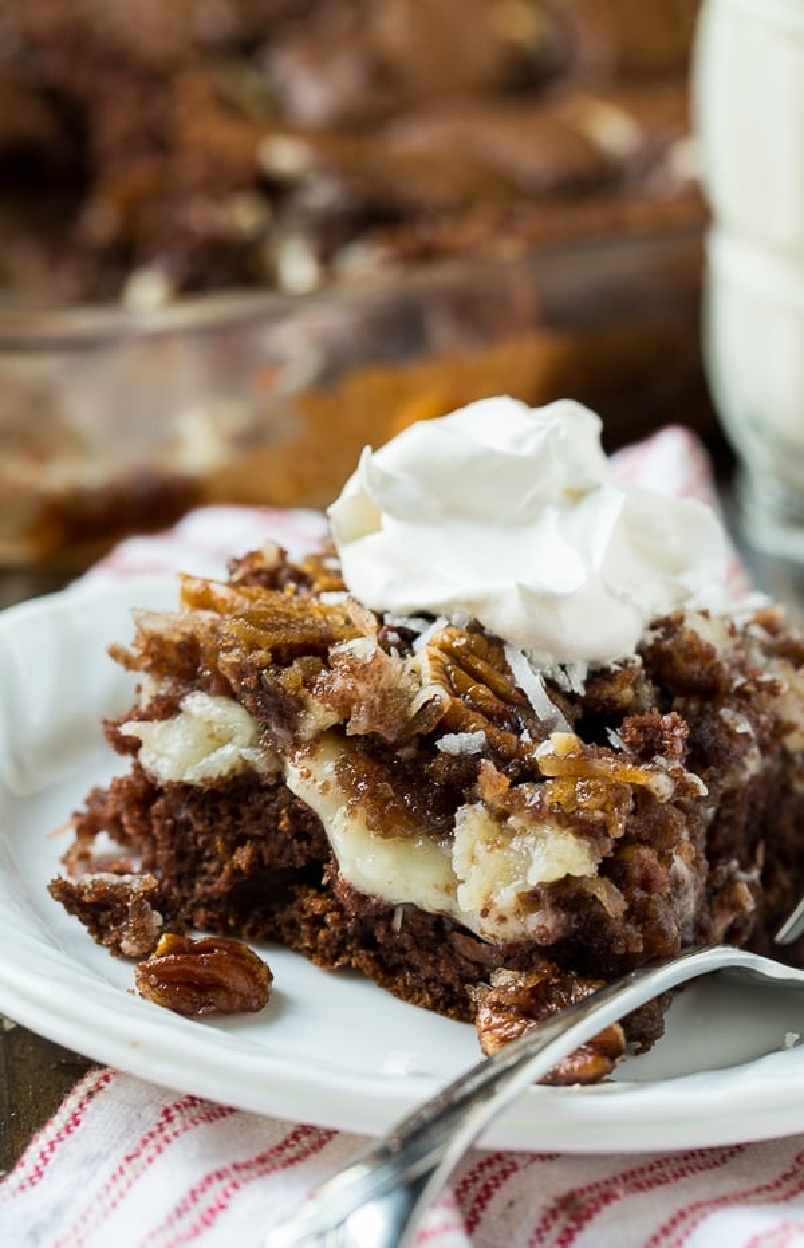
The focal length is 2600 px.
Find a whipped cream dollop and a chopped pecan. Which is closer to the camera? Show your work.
Whipped cream dollop: pixel (521, 531), depth ~ 45.1 cm
Chopped pecan: pixel (533, 1010), depth ~ 40.8 cm
Compare the depths: 40.8 < 45.1
Closer to the camera: chopped pecan
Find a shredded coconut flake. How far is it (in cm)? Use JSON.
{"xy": [535, 689], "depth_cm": 42.4}
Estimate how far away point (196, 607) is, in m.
0.45
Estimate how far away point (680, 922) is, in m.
0.42
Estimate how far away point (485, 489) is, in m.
0.45
